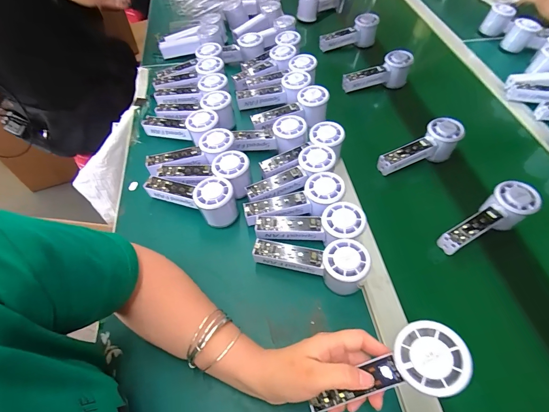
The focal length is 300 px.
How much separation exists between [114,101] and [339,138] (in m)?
0.739

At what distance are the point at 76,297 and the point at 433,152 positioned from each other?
22.37 inches

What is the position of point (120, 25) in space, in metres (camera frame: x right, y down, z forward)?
(-0.582, -0.679, 1.142)

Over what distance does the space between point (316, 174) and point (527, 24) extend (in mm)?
765

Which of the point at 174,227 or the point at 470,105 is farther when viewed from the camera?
the point at 470,105

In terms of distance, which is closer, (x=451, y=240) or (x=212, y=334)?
(x=212, y=334)

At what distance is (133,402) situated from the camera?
33.7 centimetres

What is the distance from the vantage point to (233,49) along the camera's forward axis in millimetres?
700

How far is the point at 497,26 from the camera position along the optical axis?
83.6 centimetres

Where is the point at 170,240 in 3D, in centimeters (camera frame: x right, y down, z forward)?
(-15.9, 5.3, 45.2)

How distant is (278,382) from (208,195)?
257mm

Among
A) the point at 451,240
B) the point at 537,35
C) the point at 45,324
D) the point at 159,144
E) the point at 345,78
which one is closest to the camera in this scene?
the point at 45,324

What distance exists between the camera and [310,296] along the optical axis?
1.322 feet

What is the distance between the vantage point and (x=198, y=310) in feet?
1.113

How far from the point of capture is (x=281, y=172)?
488 millimetres

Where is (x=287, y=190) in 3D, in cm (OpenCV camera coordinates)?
(2.1, -2.5, 47.9)

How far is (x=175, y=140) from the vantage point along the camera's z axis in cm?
57.0

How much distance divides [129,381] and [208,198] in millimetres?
246

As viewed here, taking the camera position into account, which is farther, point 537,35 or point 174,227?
point 537,35

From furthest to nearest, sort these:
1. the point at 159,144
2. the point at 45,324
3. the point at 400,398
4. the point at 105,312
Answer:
the point at 159,144 → the point at 400,398 → the point at 105,312 → the point at 45,324

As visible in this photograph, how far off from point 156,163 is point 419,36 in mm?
1108

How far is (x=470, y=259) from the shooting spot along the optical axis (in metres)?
0.690

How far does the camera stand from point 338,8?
1034mm
